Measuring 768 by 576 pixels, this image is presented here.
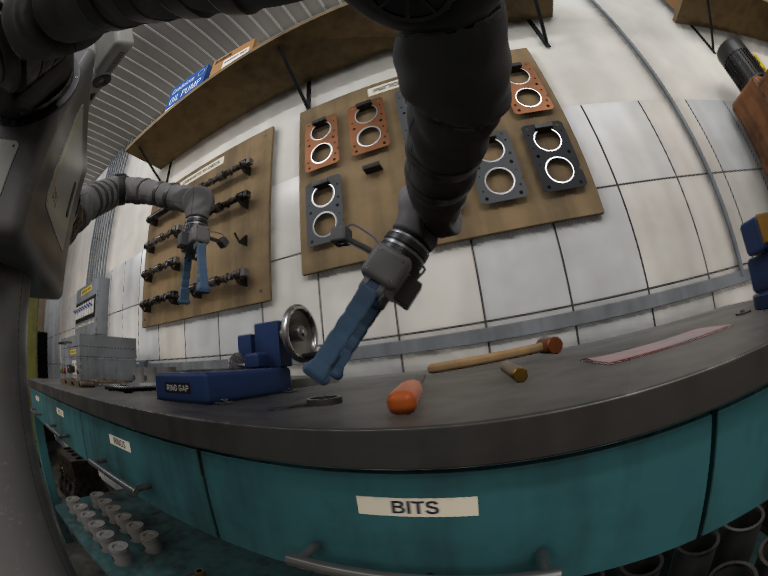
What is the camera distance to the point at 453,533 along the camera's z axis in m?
0.197

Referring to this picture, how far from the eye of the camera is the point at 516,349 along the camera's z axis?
0.646m

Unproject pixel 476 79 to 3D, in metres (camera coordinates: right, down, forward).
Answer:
(0.054, -0.121, 0.153)

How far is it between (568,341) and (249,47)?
1.718 m

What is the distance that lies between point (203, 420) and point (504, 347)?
0.736m

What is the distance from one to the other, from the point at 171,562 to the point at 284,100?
1.943 metres

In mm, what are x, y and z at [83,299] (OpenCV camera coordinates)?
(-2271, 87, 1659)

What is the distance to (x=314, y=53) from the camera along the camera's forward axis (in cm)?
108.4

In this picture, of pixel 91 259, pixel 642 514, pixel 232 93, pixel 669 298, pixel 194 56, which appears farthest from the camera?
pixel 91 259

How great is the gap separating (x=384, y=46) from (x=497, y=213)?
915mm

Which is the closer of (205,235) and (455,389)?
(455,389)

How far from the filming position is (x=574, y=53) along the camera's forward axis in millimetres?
843

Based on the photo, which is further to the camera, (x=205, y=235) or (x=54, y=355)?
(x=54, y=355)

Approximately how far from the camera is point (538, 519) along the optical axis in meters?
0.177

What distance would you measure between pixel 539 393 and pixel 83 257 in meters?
3.407

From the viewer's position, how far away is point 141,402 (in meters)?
0.398

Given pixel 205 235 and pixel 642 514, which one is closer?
pixel 642 514

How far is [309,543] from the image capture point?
0.234 m

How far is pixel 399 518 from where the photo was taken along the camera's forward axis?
213 mm

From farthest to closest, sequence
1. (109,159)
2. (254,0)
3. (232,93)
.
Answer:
(109,159)
(232,93)
(254,0)

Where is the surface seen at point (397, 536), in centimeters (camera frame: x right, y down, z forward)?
(1.1, 20.7, 21.0)

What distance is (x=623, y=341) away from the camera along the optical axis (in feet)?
1.650

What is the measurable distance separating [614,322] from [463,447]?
30.22 inches
